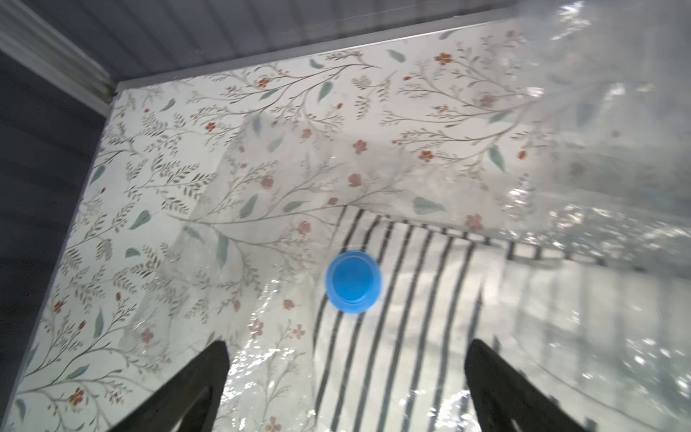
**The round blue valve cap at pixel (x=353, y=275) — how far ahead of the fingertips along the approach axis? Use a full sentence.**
The approach-axis offset between the TCP and the round blue valve cap at pixel (x=353, y=275) is 10.3 cm.

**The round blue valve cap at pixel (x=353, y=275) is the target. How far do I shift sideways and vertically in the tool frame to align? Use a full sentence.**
The sideways and vertical offset from the gripper's axis to the round blue valve cap at pixel (x=353, y=275) is 0.7 cm right and 5.0 cm down.

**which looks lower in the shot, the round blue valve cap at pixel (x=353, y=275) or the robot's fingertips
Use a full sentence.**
In the shot, the robot's fingertips appear lower than the round blue valve cap at pixel (x=353, y=275).

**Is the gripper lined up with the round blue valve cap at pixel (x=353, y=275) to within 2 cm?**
No

